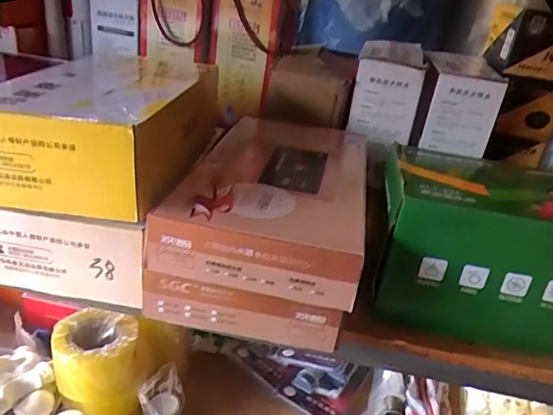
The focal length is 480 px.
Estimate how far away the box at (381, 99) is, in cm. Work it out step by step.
Edge pixels: (396, 41), (378, 143)
Physical span ≈ 16.7 cm
Span in the image = √((396 − 378)² + (143 − 41)²) = 104 px
Distance from the camera = focal length × physical span / span in the image = 480 × 16.7 / 104 = 77.1 cm
